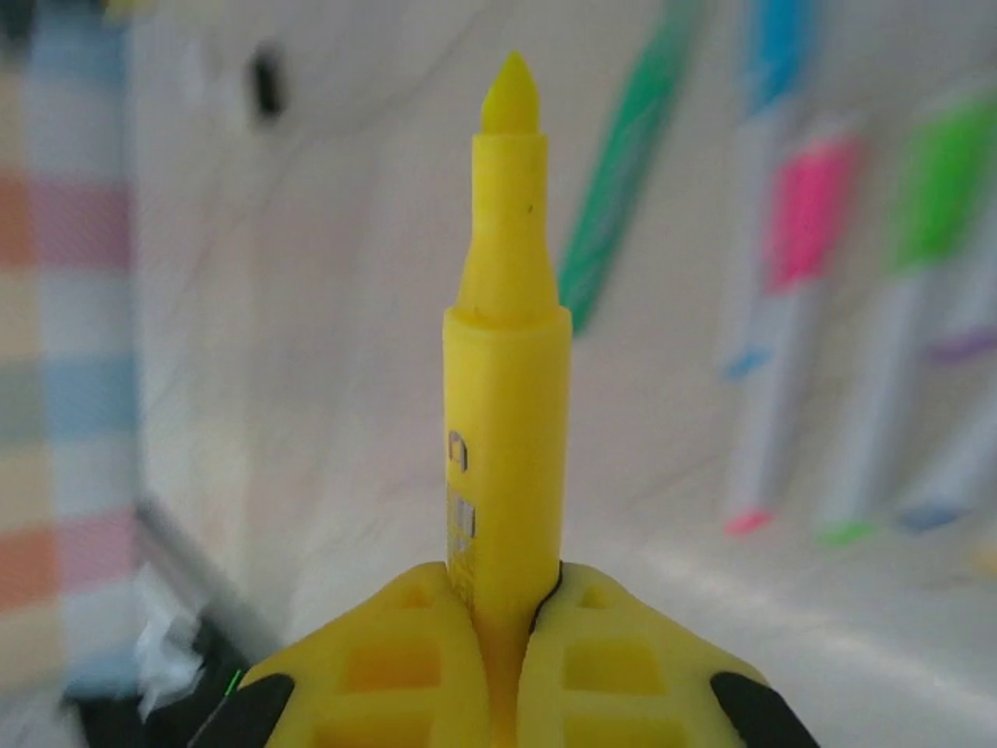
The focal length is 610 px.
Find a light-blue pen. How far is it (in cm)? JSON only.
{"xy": [742, 343], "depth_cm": 18.0}
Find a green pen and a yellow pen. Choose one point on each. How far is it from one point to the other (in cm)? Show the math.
Green pen: pixel (954, 139), depth ≈ 13.4 cm
Yellow pen: pixel (507, 328), depth ≈ 6.5 cm
Difference across the image ≈ 11.1 cm
Depth difference = 13.4 - 6.5 = 6.9 cm
Total distance = √(difference across the image² + depth difference²) = √(11.1² + 6.9²) = 13.1 cm
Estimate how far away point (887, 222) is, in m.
0.154
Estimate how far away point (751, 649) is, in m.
0.190
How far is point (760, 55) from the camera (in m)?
0.162
